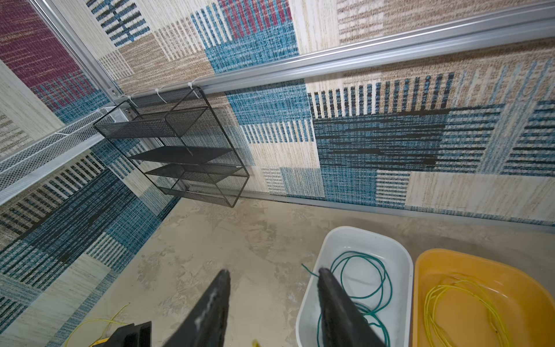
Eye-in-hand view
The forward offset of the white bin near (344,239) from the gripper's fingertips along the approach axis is 27.8 centimetres.
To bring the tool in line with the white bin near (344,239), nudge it right.
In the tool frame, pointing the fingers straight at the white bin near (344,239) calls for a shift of 16.7 centimetres right and 25.1 centimetres down.
